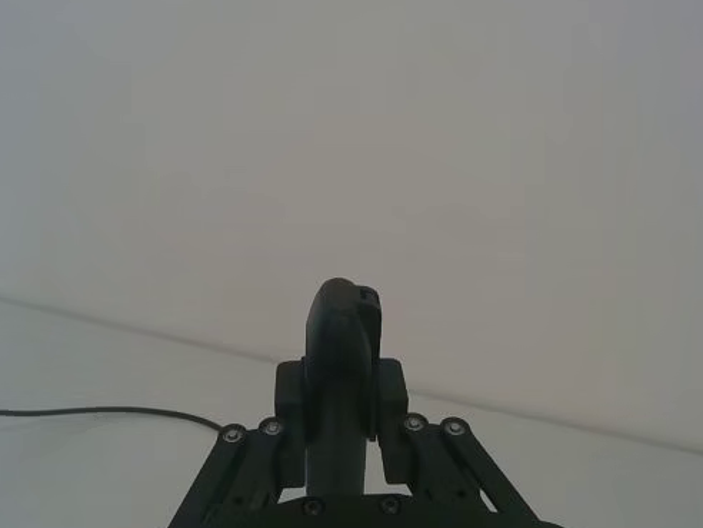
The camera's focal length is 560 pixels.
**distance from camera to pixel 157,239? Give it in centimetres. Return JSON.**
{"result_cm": 59.4}

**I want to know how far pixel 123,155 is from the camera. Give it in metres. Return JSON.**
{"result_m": 0.569}

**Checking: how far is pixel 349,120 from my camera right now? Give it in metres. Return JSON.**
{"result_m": 0.475}

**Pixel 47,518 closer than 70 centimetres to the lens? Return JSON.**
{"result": true}

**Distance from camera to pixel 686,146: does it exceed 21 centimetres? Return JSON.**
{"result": true}

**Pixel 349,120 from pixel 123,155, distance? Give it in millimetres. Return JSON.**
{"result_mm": 253}

